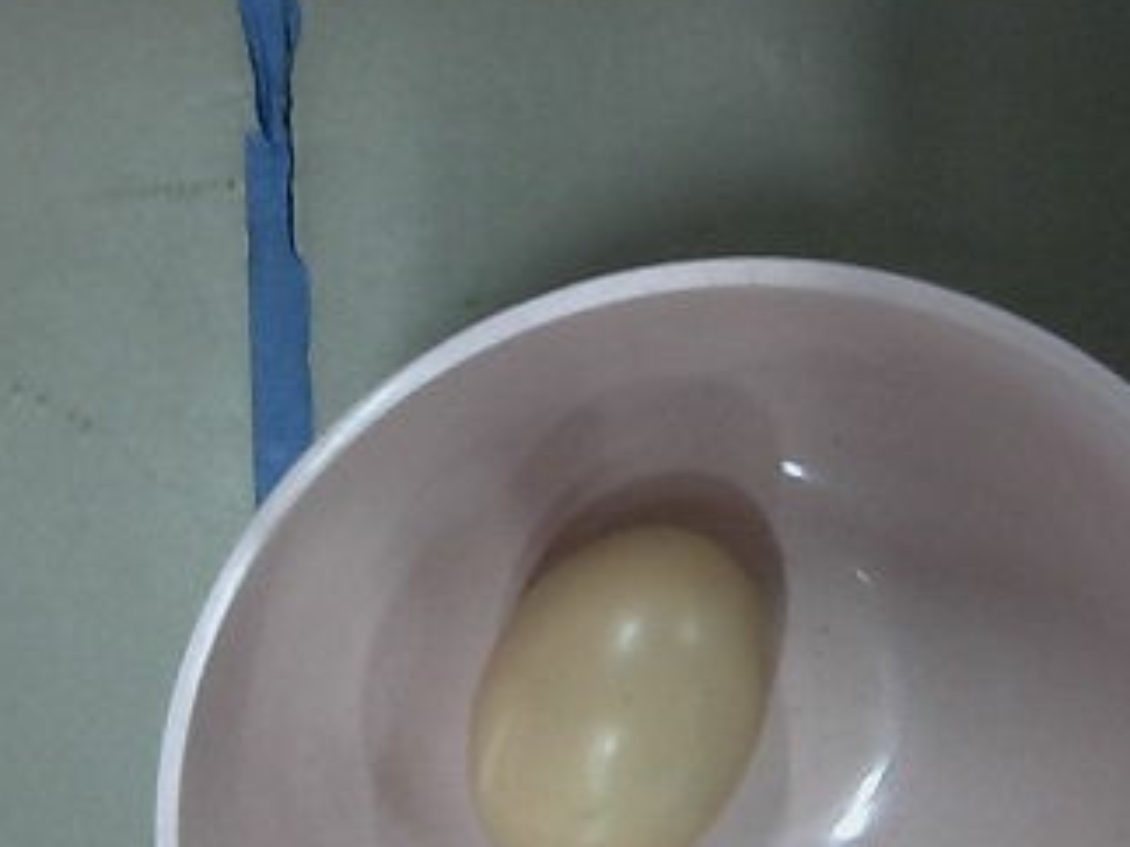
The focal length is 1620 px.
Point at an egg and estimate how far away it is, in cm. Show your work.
Position in the image: (627, 673)
Endpoints: (496, 653), (743, 769)
Size in pixels = sqrt((743 - 496)**2 + (769 - 653)**2) = 273 px
Real size ~ 4.2 cm
Distance = focal length * real size / size in pixels = 1620 * 4.2 / 273 = 24.9 cm
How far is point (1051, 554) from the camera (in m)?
0.238
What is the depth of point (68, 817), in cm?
28.0
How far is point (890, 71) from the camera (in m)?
0.256
